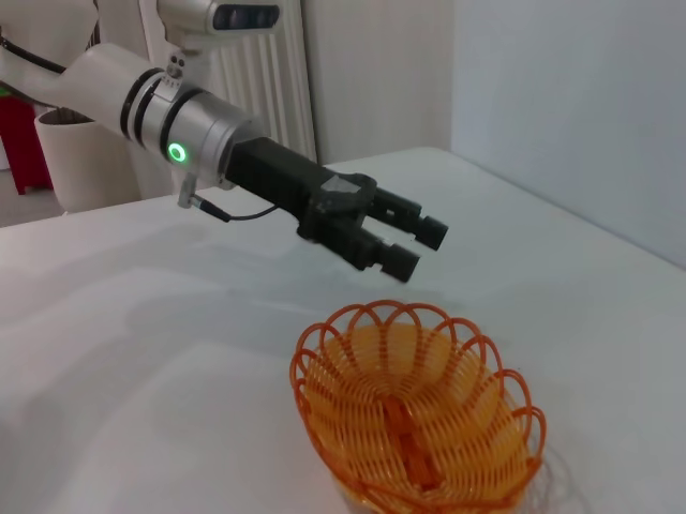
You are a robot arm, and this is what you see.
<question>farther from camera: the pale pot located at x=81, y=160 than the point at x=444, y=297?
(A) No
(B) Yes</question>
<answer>(B)</answer>
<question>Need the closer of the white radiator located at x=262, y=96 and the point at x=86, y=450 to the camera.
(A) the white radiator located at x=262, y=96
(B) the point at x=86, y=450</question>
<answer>(B)</answer>
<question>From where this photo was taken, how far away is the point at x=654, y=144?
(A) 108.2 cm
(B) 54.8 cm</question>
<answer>(B)</answer>
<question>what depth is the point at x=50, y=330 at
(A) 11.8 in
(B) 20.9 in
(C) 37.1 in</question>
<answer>(B)</answer>
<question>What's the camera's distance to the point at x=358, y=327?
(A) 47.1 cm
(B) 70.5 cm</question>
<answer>(A)</answer>
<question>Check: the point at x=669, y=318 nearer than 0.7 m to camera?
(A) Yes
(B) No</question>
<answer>(A)</answer>
